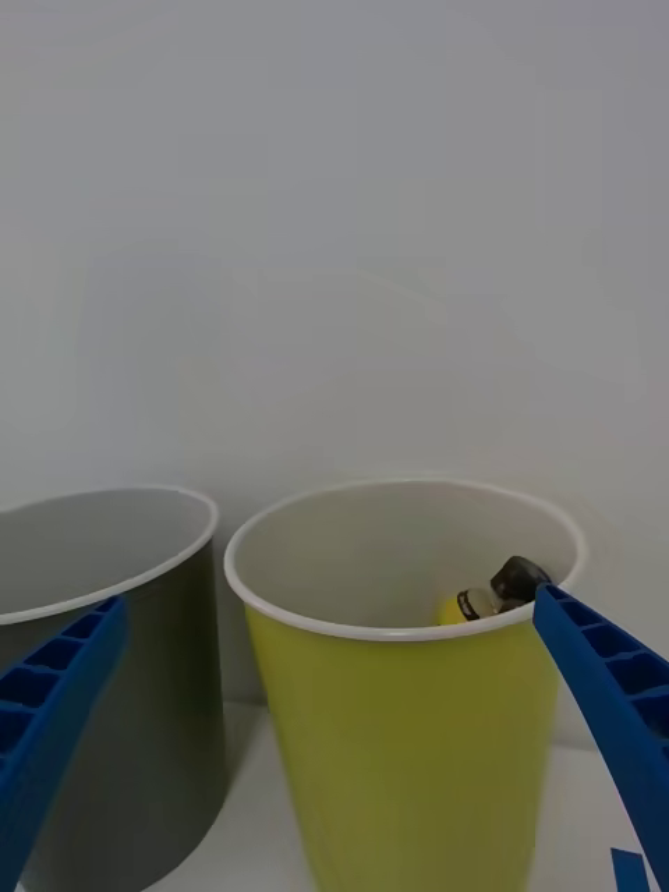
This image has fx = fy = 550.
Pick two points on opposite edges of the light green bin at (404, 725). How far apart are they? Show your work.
Physical size: about 15.9 cm
Edges: (264, 684), (558, 684)
Apparent size = 558 - 264 = 294 px
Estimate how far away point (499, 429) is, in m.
0.398
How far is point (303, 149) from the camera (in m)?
0.382
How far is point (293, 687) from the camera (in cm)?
27.8
